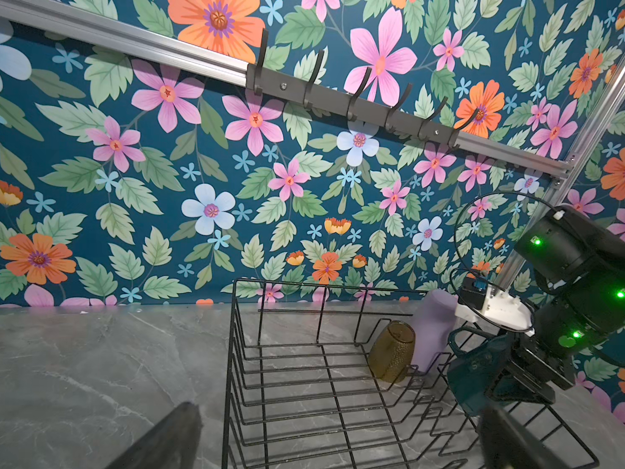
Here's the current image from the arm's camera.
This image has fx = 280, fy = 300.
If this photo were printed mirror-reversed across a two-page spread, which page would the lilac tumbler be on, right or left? left
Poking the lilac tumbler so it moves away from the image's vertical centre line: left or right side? left
